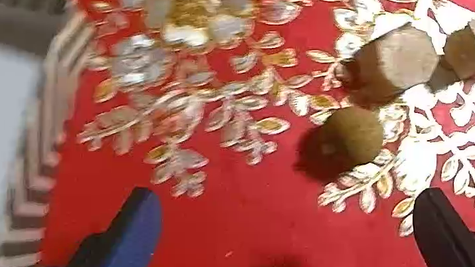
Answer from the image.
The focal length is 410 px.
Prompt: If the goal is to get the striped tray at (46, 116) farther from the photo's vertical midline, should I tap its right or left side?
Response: Right.

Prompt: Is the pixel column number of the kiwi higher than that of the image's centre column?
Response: Yes.

